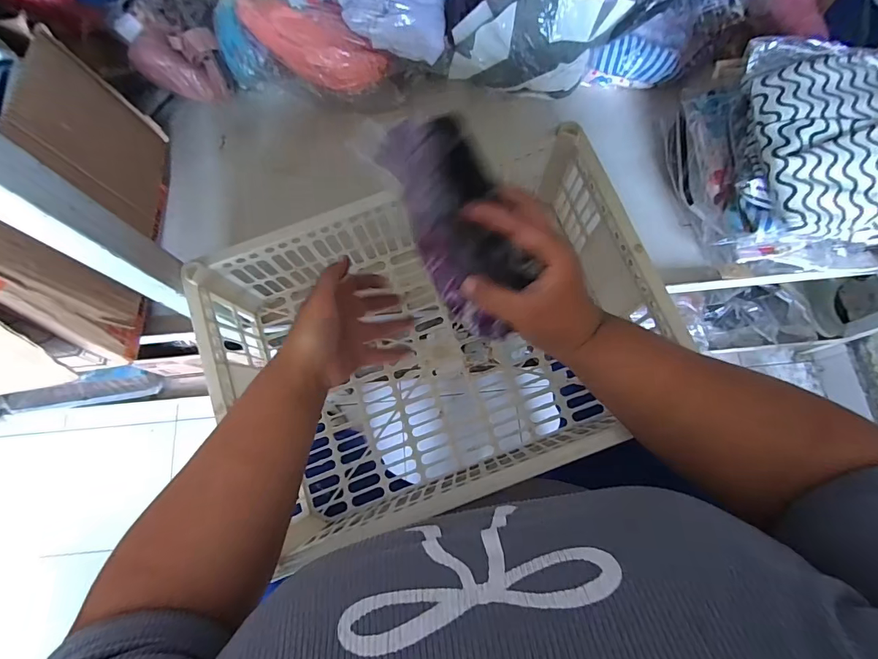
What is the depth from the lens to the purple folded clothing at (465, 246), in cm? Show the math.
Edges: (395, 125), (510, 332)
Physical span across the line of sight ≈ 17.2 cm
Span in the image = √((510 - 395)² + (332 - 125)²) = 237 px
Focal length ≈ 420 px
Distance = focal length × physical span / span in the image = 420 × 17.2 / 237 = 30.5 cm
